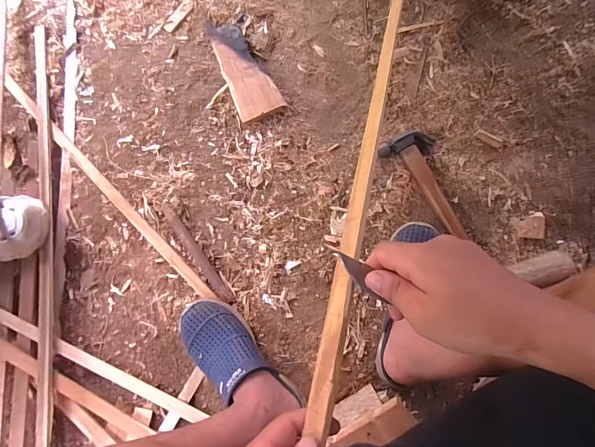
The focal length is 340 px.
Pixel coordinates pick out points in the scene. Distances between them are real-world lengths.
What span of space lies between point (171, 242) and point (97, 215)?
0.15 m

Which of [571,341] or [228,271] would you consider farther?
[228,271]

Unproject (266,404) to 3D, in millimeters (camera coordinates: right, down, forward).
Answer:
(-43, 253, 474)

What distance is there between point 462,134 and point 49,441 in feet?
2.92

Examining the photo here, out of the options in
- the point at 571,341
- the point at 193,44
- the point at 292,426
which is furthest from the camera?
the point at 193,44

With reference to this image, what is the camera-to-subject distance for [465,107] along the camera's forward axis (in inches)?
24.01

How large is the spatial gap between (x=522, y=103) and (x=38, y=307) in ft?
3.06

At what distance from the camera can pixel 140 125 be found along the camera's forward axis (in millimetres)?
643

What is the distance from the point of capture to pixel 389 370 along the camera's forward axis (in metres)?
0.51

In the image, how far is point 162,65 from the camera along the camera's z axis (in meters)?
0.66

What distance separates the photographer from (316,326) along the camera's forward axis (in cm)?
57.9

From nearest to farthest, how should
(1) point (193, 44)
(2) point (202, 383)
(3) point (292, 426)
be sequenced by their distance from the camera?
1. (3) point (292, 426)
2. (2) point (202, 383)
3. (1) point (193, 44)

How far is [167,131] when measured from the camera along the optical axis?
638 mm

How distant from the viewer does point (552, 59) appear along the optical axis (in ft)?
2.01

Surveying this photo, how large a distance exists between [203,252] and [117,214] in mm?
179

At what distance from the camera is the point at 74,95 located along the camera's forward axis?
662 mm

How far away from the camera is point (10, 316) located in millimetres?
600

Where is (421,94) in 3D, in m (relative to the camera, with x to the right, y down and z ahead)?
(0.228, -0.236, 0.621)

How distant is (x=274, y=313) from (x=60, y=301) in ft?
1.29

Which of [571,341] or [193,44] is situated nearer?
[571,341]

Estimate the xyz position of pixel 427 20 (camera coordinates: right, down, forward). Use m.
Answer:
(0.241, -0.376, 0.629)

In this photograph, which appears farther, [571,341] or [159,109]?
[159,109]

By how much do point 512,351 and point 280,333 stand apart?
1.406 feet
